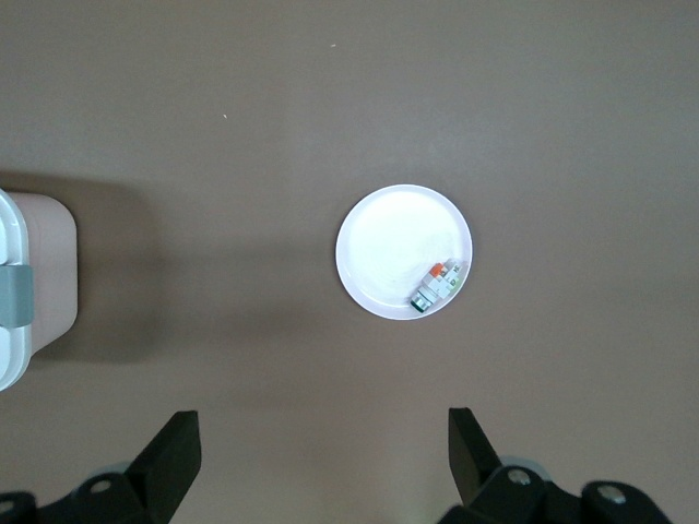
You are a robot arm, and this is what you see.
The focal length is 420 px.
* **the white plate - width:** 7 inches
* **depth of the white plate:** 23 inches
